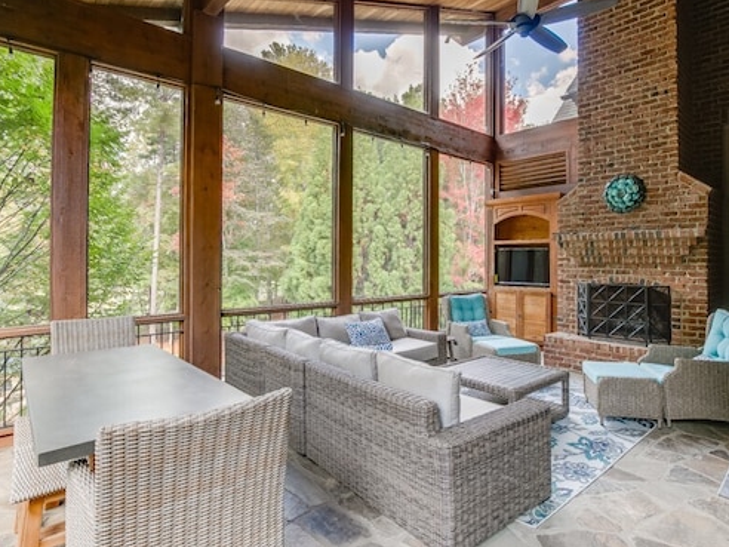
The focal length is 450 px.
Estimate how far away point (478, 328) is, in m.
5.641
